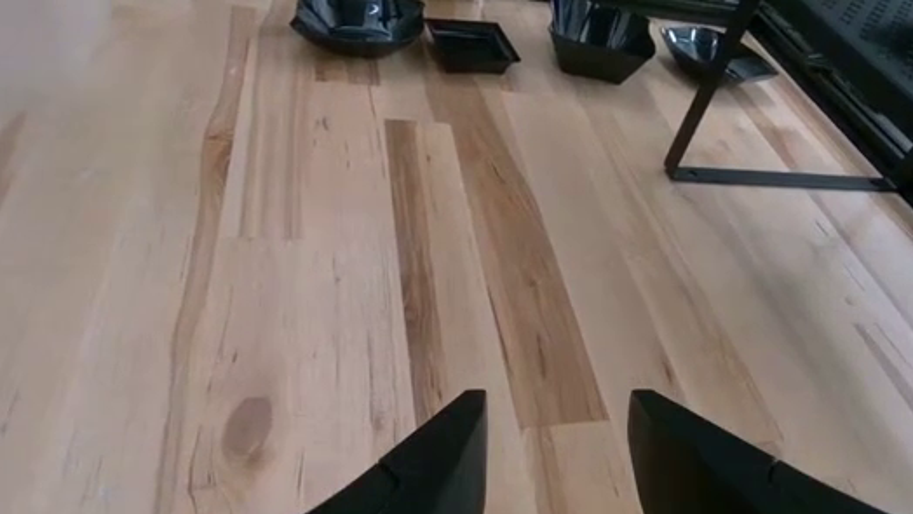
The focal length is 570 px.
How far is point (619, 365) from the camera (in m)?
0.29
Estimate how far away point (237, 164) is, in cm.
31.7
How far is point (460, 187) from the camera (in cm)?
34.6
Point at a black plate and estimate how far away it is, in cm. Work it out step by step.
Position in the image: (473, 44)
Edges: (435, 45), (513, 48)
Span in pixels = √((513 - 435)² + (48 - 45)²) = 78 px
True span ≈ 6.1 cm
Depth = focal length × true span / span in pixels = 570 × 6.1 / 78 = 44.6 cm
